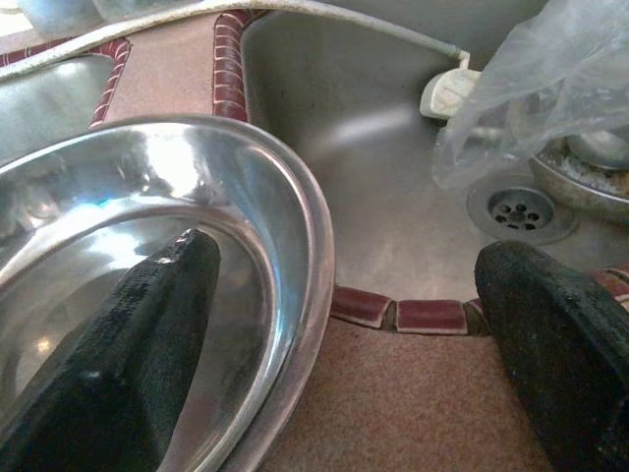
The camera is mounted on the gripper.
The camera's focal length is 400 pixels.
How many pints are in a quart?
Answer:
Two pints
What's nearer the camera in this picture, the bowl at [284, 217] or the point at [621, 59]?
Answer:
The bowl at [284, 217] is in front.
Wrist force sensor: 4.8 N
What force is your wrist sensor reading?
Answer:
The wrist sensor reads 4.8 N.
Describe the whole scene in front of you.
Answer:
My two dark gripper fingers reach in from the bottom corners, with a large shiny metal bowl under the left one. Behind them is a stainless-steel sink edged with dark red tiles, with a clear plastic bag and some metal dishware on its right side. A pale hose or pipe runs across the top of the view.
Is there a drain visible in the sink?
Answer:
Yes, a round drain with holes is visible in the sink.
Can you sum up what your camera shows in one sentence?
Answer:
A shiny metal bowl sits in front of a stainless-steel sink set into a reddish-brown counter, with two dark gripper fingers in the foreground.
